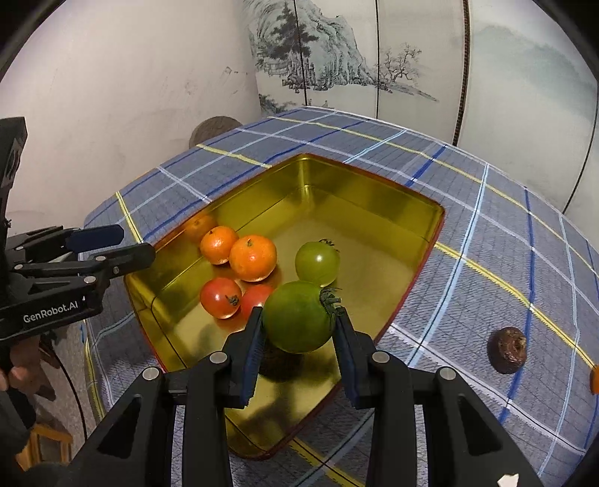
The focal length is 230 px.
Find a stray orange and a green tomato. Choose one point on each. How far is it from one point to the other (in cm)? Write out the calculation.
Stray orange: at (252, 259), depth ≈ 17.8 cm
Green tomato: at (317, 259), depth ≈ 16.7 cm
Gap across the image ≈ 4.9 cm
Depth gap = 17.8 - 16.7 = 1.1 cm
Total distance = sqrt(gap across the image^2 + depth gap^2) = sqrt(4.9^2 + 1.1^2) = 5.0 cm
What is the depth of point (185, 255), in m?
0.202
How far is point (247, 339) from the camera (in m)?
0.089
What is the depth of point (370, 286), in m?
0.184
